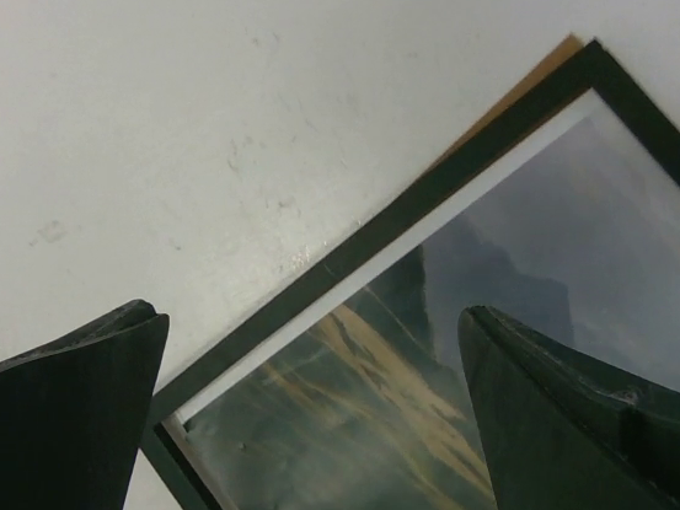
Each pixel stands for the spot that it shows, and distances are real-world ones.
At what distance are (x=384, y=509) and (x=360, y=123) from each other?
287 mm

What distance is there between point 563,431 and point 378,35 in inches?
13.91

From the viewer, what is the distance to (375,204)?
393 mm

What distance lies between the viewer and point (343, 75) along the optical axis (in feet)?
1.29

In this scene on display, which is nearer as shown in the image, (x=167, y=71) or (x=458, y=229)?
(x=458, y=229)

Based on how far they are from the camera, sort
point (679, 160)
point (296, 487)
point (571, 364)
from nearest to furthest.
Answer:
point (571, 364), point (679, 160), point (296, 487)

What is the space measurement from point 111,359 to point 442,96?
325mm

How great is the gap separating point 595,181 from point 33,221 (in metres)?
0.44

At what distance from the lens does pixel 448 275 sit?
38.3cm

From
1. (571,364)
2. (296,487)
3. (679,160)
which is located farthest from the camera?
(296,487)

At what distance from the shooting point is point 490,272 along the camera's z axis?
1.239 ft

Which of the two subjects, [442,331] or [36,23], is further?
[36,23]

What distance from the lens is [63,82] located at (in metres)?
0.43

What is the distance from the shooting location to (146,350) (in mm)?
136

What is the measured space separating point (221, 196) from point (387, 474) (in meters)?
0.25

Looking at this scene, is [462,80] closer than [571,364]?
No

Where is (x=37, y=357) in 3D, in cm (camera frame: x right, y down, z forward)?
(-5.6, 1.9, 9.6)

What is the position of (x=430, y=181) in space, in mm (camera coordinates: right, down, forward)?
(64, -53, 382)

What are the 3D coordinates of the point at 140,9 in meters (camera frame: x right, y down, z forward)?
(-0.161, -0.199, 0.419)

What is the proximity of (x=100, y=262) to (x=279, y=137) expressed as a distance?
185 millimetres

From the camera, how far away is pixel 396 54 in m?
0.39

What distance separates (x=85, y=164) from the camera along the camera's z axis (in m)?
0.43

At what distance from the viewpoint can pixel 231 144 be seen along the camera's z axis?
1.350 ft
